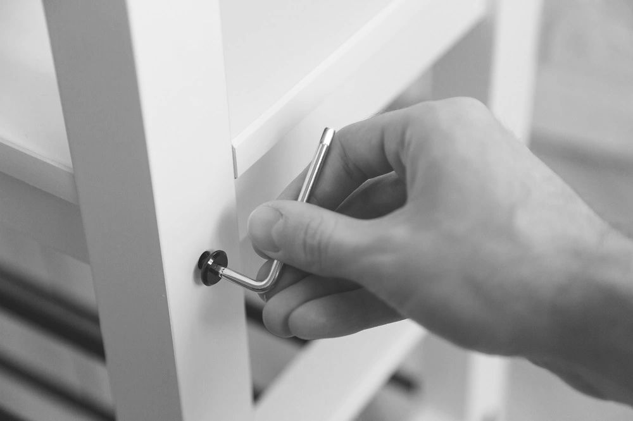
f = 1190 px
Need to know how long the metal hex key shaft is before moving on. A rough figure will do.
approximately 7 centimetres

